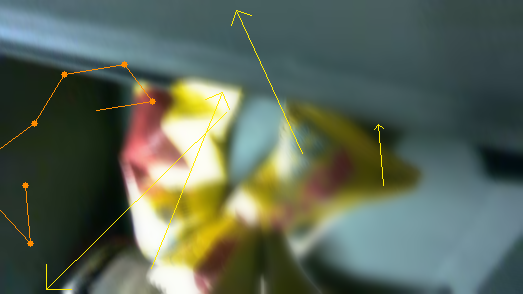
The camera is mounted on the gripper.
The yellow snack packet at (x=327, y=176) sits 9 centimeters from the camera.
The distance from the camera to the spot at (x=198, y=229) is 12 centimeters.
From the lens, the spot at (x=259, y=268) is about 7 centimeters away.
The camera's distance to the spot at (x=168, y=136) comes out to 10 centimeters.
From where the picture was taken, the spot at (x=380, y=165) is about 9 centimeters away.
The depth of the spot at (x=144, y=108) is 10 centimeters.
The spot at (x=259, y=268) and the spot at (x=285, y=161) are 4 centimeters apart.
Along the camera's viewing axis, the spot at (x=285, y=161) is 10 centimeters out.
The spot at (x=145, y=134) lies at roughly 10 centimeters from the camera.
